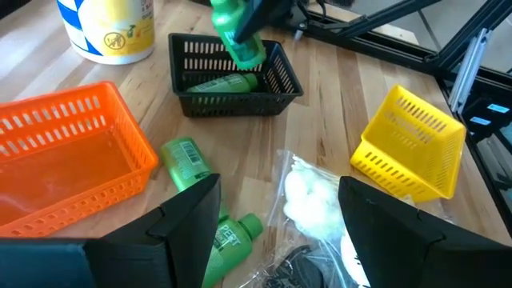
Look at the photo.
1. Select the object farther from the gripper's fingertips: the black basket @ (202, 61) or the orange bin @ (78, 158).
black basket
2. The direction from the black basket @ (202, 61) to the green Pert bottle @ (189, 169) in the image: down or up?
down
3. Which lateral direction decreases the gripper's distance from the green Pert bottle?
left
